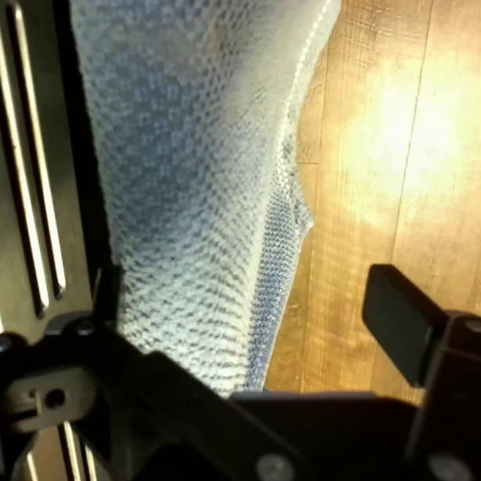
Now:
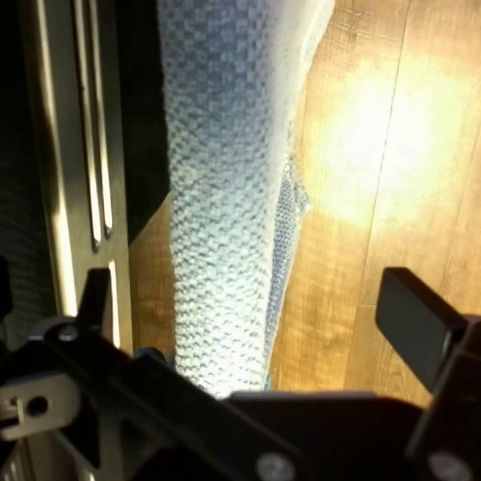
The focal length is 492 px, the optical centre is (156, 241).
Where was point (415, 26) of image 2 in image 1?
[440, 21]
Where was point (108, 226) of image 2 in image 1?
[61, 285]
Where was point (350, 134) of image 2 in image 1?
[371, 137]
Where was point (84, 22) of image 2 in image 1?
[10, 76]
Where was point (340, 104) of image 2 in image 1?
[361, 105]
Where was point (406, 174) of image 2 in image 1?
[432, 177]
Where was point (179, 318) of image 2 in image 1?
hidden
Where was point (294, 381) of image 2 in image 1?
[317, 390]
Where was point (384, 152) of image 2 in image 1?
[409, 154]
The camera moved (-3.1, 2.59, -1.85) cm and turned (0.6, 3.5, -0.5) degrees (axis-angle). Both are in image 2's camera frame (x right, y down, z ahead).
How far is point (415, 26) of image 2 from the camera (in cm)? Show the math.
Same point in image 1: (440, 21)
Lens distortion: small
Corrected for the turn = (440, 21) rotated by (-0.6, -3.5, 0.5) degrees = (402, 36)
Parallax in x = 402 − 415 = -13 px
Pixels from centre = 402 − 156 = 246 px
Depth = (focal length × move right − pixels from centre × move ahead) ÷ parallax = (492 × (-3.1) − 246 × (-1.85)) ÷ (-13) = (-1525.2 − (-455.1)) ÷ (-13) = -1070.1 ÷ (-13) = 82.3 cm
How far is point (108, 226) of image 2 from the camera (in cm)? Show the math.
Same point in image 1: (61, 285)
Lens distortion: small
Corrected for the turn = (61, 285) rotated by (-0.6, -3.5, 0.5) degrees = (29, 290)
Parallax in x = 29 − 108 = -79 px
Pixels from centre = 29 − 156 = -127 px
Depth = (focal length × move right − pixels from centre × move ahead) ÷ parallax = (492 × (-3.1) − (-127) × (-1.85)) ÷ (-79) = (-1525.2 − 234.95) ÷ (-79) = -1760.15 ÷ (-79) = 22.3 cm
